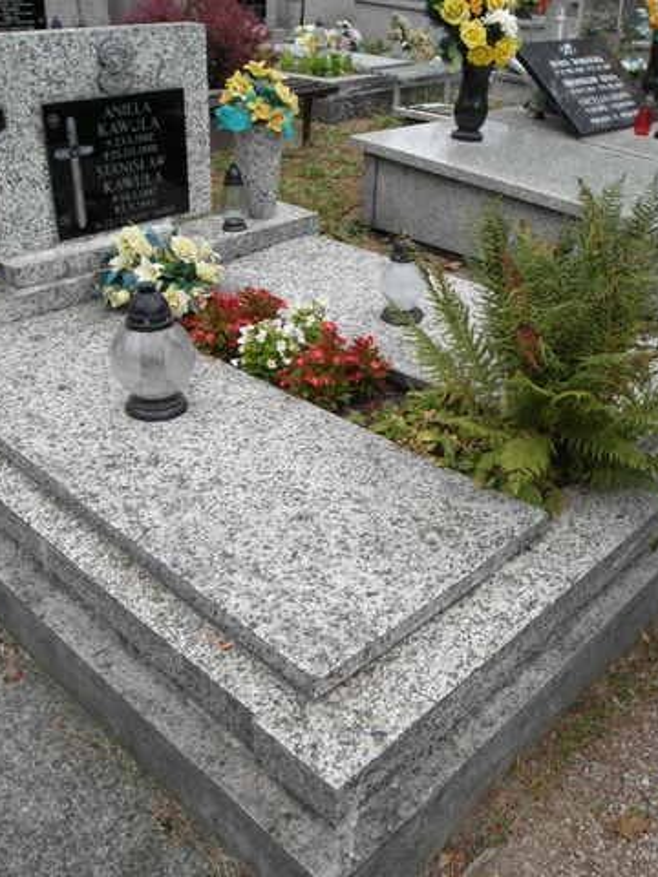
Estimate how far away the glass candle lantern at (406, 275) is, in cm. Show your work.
Edges: (403, 236), (402, 326)
Physical size ≈ 27.2 cm
Size in the image = √((403 - 402)² + (326 - 236)²) = 90 px
Focal length ≈ 810 px
Distance = focal length · physical size / size in the image = 810 · 27.2 / 90 = 244.8 cm
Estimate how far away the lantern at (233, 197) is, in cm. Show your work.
Edges: (234, 163), (234, 232)
Physical size ≈ 25.0 cm
Size in the image = 232 - 163 = 69 px
Distance = focal length · physical size / size in the image = 810 · 25.0 / 69 = 293.5 cm
